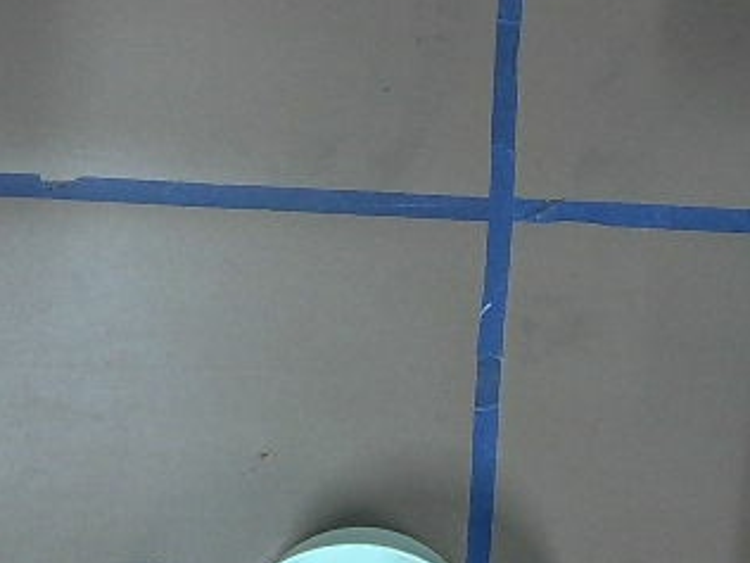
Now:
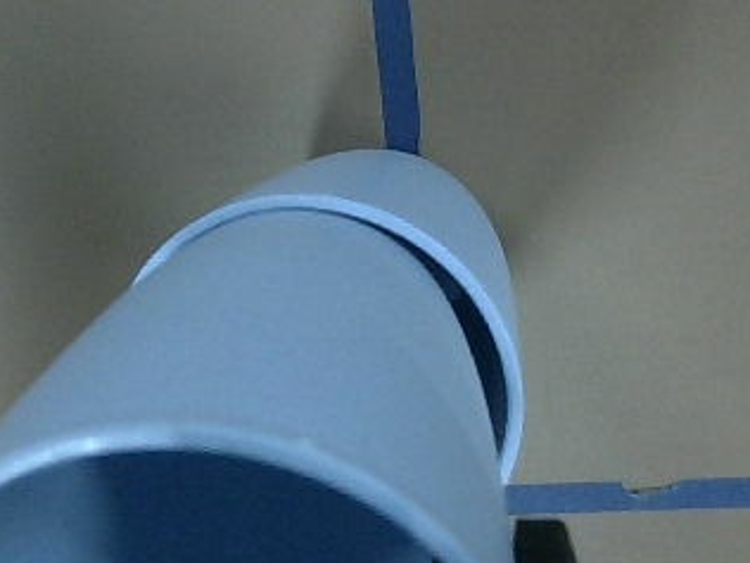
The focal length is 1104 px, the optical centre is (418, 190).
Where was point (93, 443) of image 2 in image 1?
out of view
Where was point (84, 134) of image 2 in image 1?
out of view
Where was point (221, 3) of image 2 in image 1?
out of view
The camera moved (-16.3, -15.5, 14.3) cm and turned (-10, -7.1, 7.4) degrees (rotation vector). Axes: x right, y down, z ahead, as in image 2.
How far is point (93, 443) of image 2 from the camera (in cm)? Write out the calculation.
In image 1: out of view, so can't triangulate
Depth ~ 12.2 cm
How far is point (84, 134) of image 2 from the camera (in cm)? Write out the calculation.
In image 1: out of view, so can't triangulate
Depth ~ 30.9 cm
